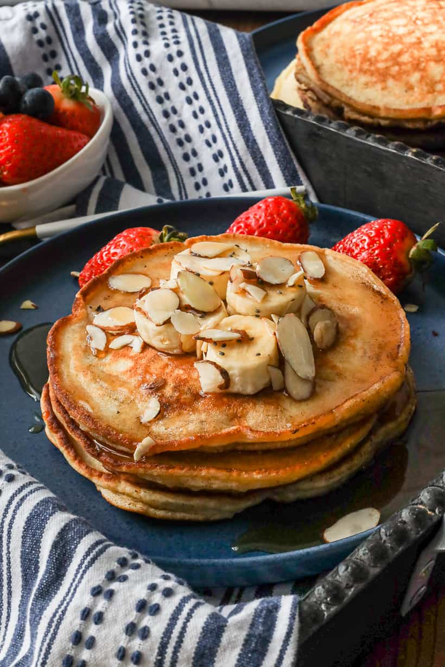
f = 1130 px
**Question:** checking depth order, the pancake at (217, 501) or the strawberry at (127, 247) nearer the camera? Tell me briefly.
**Answer:** The pancake is nearer.

**Question:** Tell me the distance from the viewpoint to the sliced almond at (296, 345). Roughly is fine. Tell me briefly.
**Answer:** Depth: 39 cm.

**Question:** Work out how far the banana slice at (268, 301) is from the camera's viewpoint. Roughly is fine. Tell me briefly.
**Answer:** It's roughly 40 cm from the lens.

**Question:** Let me check the distance from the sliced almond at (296, 345) to the pancake at (217, 501). Roughly is fine. Tell me briefly.
**Answer:** My estimate is 6 cm.

**Question:** Please tell me the depth of the golden brown pancake at (229, 416) as seen from the camera. Roughly is fine. Tell me briefly.
**Answer:** Around 39 cm.

**Question:** Say the depth of the spot at (317, 547). Roughly is fine. Tell me briefly.
**Answer:** 37 cm or so.

**Question:** What is the distance between the camera and the spot at (33, 563)? Roughly is fine. Tell me briefly.
**Answer:** I'd say 36 cm.

